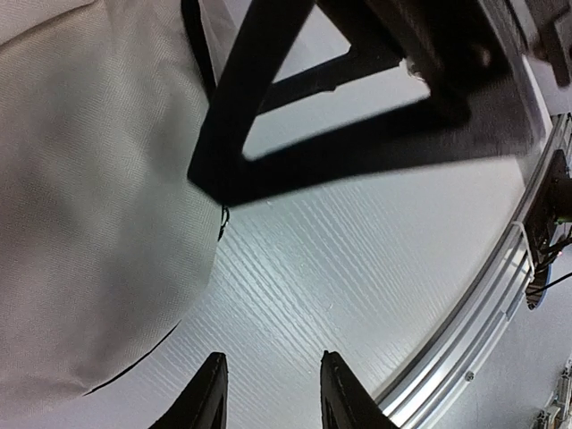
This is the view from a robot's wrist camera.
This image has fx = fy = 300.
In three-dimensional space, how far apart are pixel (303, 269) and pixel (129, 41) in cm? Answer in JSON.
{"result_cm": 18.2}

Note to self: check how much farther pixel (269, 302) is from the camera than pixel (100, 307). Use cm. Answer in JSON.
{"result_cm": 7.1}

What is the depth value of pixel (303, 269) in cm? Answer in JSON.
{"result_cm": 20.3}

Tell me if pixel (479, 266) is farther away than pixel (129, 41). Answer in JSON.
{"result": true}

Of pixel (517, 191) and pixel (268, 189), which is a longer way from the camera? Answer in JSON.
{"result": "pixel (517, 191)"}

